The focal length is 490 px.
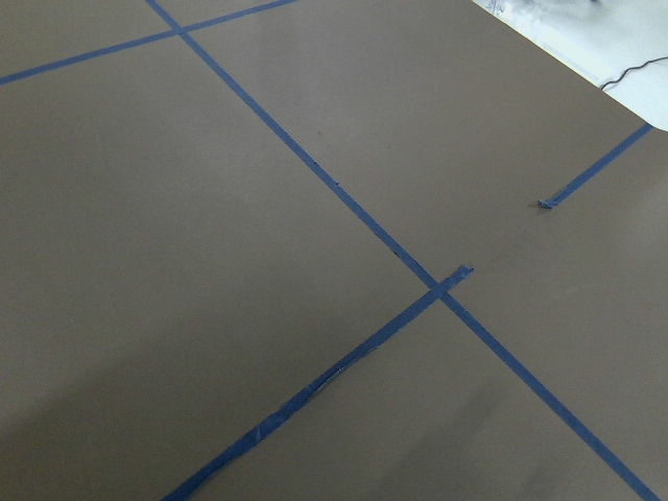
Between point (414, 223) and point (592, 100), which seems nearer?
point (414, 223)

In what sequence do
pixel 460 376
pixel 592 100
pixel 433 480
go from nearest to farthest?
1. pixel 433 480
2. pixel 460 376
3. pixel 592 100

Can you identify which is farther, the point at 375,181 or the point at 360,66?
the point at 360,66

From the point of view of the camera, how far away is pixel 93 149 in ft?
1.404

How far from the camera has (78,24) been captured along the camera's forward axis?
1.714 ft

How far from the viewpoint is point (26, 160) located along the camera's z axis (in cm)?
41.1

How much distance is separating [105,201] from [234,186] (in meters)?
0.105

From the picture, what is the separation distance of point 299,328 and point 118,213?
0.579 ft

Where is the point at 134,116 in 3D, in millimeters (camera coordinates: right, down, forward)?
(-189, -129, 458)

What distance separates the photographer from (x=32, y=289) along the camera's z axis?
34.7 cm

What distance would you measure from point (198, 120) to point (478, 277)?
29.9cm

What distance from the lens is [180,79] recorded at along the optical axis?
49.7 centimetres

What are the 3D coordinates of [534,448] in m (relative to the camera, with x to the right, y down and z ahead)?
(0.140, 0.137, 0.339)

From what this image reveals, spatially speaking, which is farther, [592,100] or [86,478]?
[592,100]

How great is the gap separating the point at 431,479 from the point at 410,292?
0.140m

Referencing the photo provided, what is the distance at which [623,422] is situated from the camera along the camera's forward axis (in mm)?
361

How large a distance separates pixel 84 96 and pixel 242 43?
182 mm

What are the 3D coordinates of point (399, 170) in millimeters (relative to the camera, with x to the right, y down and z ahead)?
(63, -81, 473)

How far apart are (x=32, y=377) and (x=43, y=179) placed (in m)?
0.174

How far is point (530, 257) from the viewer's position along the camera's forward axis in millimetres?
437

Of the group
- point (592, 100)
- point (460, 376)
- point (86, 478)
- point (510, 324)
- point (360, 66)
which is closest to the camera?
point (86, 478)

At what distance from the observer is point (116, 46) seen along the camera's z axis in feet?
1.678

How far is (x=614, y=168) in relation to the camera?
1.733 feet
